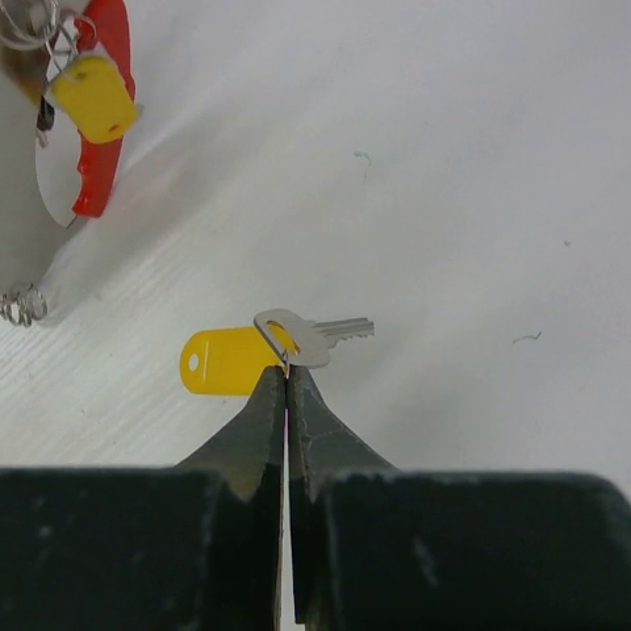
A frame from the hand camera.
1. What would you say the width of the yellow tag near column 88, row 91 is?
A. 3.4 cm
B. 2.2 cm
B
